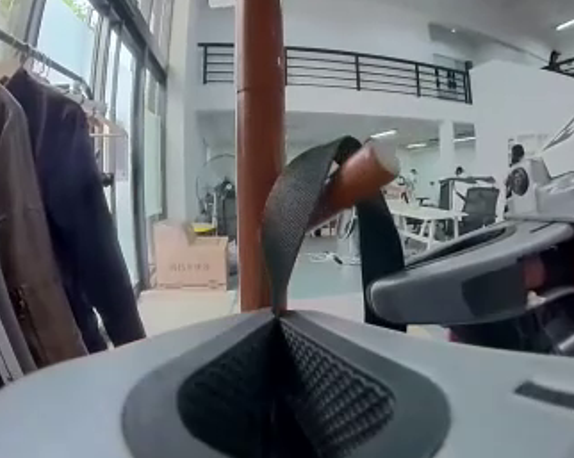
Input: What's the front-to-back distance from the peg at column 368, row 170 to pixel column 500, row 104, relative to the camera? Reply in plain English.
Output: Relative to the peg at column 368, row 170, pixel column 500, row 104 is further back by 4.33 metres.
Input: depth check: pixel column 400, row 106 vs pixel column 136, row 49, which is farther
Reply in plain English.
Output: Looking at pixel column 400, row 106 and pixel column 136, row 49, the one further back is pixel column 400, row 106.
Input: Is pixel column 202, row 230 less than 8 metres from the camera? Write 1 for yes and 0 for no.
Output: 1
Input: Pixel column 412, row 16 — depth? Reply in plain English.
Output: Pixel column 412, row 16 lies at roughly 4.27 metres from the camera.
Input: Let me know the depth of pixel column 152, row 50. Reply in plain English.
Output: Looking through the camera, pixel column 152, row 50 is about 2.28 metres away.
